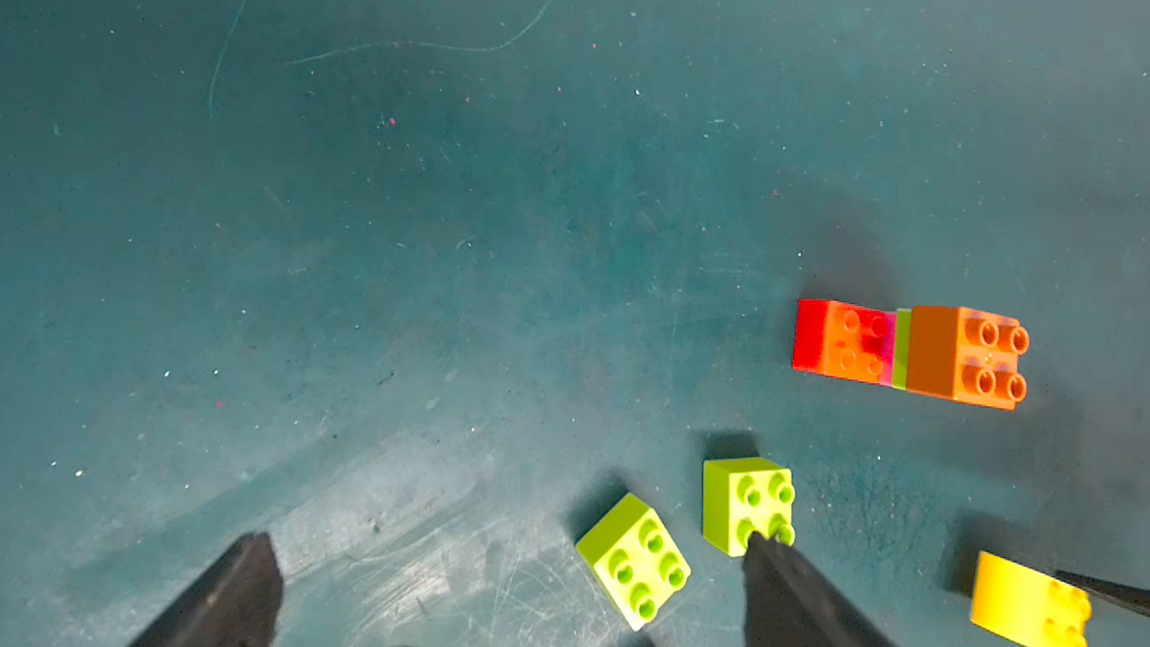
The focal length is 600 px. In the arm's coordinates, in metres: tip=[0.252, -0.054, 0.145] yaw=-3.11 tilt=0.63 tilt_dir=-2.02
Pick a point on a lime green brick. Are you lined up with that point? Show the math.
Lime green brick: pixel (628, 549)
Where the gripper would land if it went straight down: (401, 415)
Gap right in the image ~ 0.085 m
Gap up in the image ~ -0.051 m
Image right, in the arm's axes = (cos(yaw), sin(yaw)) = (cos(-3.11), sin(-3.11)) = (-1.000, -0.032)
Image up, in the arm's axes = (-sin(yaw), cos(yaw)) = (0.032, -1.000)
Move = gap right * image right + gap up * image up = 0.085 * (-1.000, -0.032) + (-0.051) * (0.032, -1.000) = (-0.087, 0.048) m
New position = tip + move = (0.252, -0.054) + (-0.087, 0.048) = (0.165, -0.006) m
Distance to move = sqrt((-0.087)**2 + 0.048**2) = 0.099 m
Lined up (within 0.02 m)? 0.099 >= 0.02, so no
